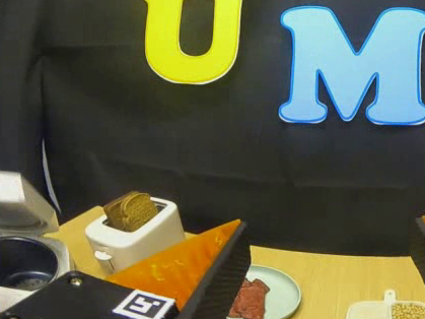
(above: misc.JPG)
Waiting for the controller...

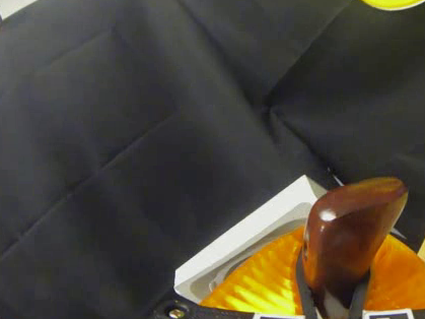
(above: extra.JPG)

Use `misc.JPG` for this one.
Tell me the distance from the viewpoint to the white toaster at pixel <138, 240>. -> 24 in
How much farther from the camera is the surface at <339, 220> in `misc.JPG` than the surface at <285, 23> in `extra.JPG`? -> 4 in
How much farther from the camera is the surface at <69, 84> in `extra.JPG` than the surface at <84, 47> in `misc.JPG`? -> 8 in
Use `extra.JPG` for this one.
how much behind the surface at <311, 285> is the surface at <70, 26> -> 39 in
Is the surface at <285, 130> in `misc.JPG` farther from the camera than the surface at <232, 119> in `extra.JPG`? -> nope
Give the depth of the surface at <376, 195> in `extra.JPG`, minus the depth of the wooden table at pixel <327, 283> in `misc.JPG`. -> -22 in
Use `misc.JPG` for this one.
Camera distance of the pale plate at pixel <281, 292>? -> 24 in
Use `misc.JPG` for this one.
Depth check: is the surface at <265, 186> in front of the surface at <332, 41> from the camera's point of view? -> nope
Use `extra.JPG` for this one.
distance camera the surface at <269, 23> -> 28 in
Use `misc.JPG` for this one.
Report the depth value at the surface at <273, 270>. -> 27 in
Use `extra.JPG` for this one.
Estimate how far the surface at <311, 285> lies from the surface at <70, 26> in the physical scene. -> 51 in
